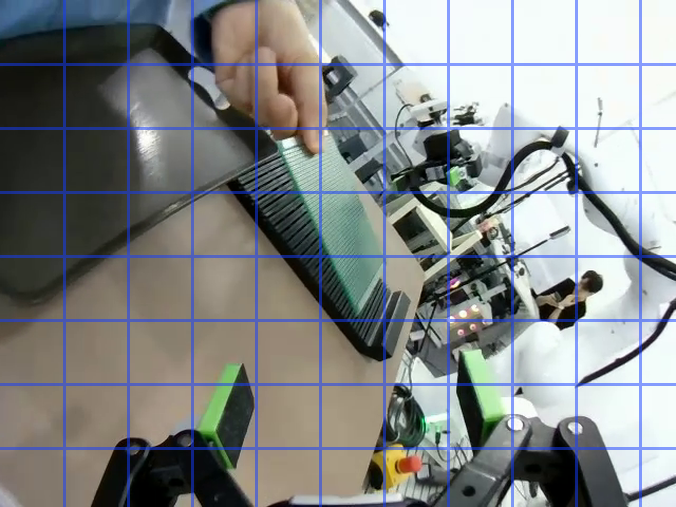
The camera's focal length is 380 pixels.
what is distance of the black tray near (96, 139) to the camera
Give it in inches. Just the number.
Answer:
13.0
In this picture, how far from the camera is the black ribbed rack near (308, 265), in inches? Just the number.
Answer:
23.8
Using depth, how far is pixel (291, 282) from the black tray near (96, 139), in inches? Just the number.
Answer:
13.9
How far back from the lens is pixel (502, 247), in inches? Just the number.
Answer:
95.3
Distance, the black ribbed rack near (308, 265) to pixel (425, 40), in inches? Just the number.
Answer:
142.3
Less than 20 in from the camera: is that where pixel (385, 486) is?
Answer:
No
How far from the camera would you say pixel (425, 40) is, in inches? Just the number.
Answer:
131.1
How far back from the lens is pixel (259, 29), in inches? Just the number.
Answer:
10.7
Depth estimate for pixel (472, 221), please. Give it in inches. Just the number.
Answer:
94.0
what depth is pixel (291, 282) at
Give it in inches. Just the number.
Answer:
23.1
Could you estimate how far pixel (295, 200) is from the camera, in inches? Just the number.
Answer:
26.3
